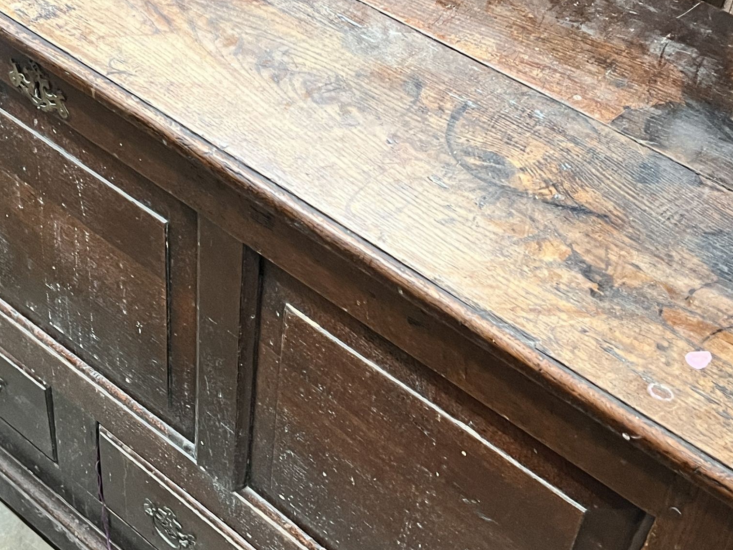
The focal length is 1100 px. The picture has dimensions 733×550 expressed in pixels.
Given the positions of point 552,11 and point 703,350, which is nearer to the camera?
point 703,350

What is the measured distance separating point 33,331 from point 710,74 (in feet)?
2.85

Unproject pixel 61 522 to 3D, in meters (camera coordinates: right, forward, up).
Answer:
(-0.45, 1.62, -0.36)

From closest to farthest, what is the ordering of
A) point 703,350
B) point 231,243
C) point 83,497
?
point 703,350, point 231,243, point 83,497

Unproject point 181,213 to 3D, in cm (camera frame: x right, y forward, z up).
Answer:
(-18, 105, 6)

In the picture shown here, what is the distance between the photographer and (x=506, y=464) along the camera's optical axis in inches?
37.8

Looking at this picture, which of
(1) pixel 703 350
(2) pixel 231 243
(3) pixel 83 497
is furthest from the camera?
(3) pixel 83 497

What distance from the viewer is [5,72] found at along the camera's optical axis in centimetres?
107

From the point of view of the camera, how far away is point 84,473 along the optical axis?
1.52 meters

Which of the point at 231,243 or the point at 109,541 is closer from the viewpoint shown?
the point at 231,243

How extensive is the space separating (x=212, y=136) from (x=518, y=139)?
262 millimetres

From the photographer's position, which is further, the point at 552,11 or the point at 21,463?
the point at 21,463

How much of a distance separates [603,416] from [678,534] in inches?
5.2

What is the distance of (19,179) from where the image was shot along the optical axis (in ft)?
3.98

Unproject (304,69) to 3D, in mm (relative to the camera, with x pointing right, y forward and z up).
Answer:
(-56, 980, 186)

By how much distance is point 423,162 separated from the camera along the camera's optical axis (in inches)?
36.2

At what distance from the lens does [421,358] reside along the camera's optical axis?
93 cm

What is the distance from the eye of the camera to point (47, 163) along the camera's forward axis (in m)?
1.15

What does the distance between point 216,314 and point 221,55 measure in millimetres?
261

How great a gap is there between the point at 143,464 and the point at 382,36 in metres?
0.66

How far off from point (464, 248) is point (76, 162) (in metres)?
0.46

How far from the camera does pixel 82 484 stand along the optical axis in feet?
5.08

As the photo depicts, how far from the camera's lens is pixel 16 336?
141 cm
